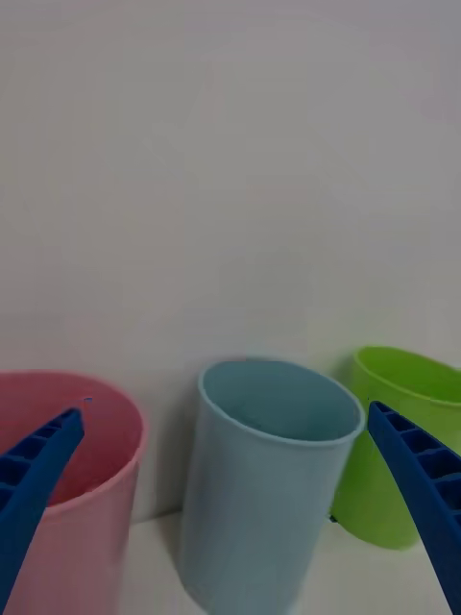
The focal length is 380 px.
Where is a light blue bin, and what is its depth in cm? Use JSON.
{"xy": [264, 462], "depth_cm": 31.3}
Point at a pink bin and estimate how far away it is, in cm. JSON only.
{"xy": [85, 480], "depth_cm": 36.1}
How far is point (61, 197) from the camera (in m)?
0.311
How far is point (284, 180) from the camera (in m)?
0.404
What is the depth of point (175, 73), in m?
0.321
